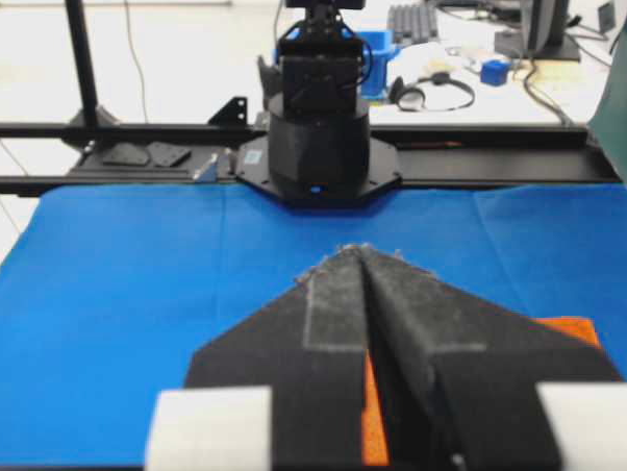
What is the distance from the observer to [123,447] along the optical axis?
18.33 inches

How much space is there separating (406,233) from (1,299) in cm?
40.0

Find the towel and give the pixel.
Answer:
(570,330)

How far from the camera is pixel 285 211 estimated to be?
75.6cm

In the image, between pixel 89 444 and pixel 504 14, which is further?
pixel 504 14

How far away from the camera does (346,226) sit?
2.390 feet

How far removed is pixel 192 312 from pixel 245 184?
0.245 meters

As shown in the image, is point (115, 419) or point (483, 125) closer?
point (115, 419)

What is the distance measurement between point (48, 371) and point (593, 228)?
563 mm

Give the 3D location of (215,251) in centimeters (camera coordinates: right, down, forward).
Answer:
(-9.9, 1.6, 68.3)

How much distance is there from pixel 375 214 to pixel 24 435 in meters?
0.425

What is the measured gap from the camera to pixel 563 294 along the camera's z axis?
629 millimetres

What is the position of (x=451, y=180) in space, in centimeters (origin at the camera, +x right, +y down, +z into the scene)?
(16.7, -6.6, 82.4)

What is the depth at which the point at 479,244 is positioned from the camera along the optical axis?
2.309ft

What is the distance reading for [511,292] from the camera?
2.069ft

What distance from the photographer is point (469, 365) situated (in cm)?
8.6

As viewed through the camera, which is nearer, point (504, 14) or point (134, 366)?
point (134, 366)

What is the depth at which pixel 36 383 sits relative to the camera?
516mm
